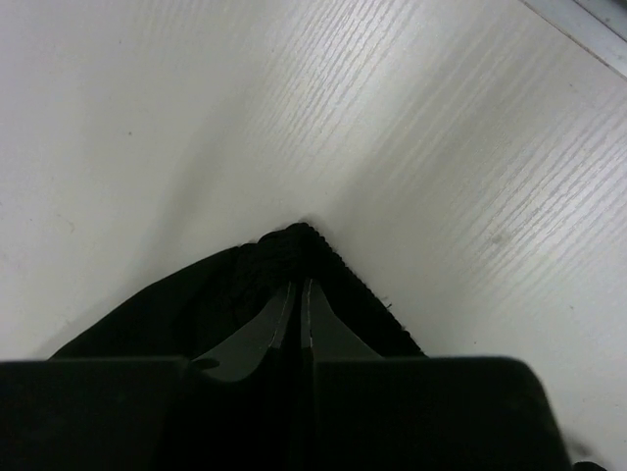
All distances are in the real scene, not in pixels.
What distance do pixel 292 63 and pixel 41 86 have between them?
115mm

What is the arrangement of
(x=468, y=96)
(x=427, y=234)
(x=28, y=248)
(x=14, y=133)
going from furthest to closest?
(x=28, y=248), (x=14, y=133), (x=427, y=234), (x=468, y=96)

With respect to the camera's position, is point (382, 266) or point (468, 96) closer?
point (468, 96)

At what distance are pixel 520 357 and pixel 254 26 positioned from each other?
176mm

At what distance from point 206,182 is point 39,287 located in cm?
12.4

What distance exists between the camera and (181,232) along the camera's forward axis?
0.595 ft

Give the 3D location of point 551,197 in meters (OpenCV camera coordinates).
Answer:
(0.089, -0.015, 0.144)

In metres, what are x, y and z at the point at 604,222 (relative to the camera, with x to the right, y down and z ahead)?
(0.109, -0.006, 0.144)

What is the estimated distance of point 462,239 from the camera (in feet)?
0.514

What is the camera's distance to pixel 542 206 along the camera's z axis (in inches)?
5.75

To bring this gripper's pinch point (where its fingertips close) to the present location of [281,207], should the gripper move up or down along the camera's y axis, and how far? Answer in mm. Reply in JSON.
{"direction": "up", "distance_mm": 32}

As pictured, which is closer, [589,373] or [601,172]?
[601,172]

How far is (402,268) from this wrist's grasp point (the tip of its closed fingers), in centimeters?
4.6

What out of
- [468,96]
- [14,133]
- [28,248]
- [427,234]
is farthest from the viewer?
[28,248]

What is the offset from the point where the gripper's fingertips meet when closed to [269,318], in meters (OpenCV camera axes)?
(-0.007, 0.002, -0.044)

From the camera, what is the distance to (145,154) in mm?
171

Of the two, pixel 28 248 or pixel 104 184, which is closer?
pixel 104 184

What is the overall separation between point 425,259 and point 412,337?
39mm

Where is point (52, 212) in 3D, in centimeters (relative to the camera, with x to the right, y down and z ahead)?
(-13.2, -1.3, 19.2)

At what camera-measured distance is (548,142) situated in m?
0.138

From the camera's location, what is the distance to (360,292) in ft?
0.559

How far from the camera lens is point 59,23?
0.516 feet

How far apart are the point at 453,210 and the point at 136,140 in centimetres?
13.8

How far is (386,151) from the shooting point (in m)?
0.150

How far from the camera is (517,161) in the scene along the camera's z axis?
0.466 ft

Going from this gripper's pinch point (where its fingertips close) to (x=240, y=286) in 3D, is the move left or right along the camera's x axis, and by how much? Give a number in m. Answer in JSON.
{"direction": "left", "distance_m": 0.029}

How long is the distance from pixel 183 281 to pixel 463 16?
0.159 m
